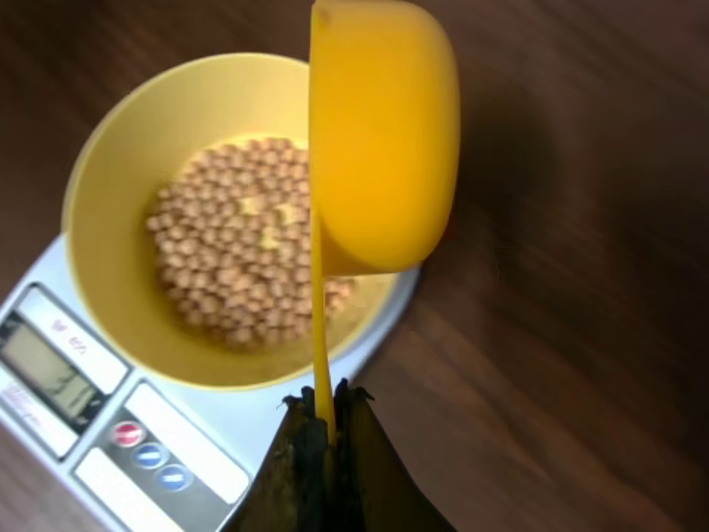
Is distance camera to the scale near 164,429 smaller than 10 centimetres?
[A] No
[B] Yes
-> A
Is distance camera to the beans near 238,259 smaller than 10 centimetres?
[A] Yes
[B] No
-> B
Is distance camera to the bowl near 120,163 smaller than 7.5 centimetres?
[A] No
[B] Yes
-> A
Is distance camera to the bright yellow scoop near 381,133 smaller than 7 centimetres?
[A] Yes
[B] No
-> B
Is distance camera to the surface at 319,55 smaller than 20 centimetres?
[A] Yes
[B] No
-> A
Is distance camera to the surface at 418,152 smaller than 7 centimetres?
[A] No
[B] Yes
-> A
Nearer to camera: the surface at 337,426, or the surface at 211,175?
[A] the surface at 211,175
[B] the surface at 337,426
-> B
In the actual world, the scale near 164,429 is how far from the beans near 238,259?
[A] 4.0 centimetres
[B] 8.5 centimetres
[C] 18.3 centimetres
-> B
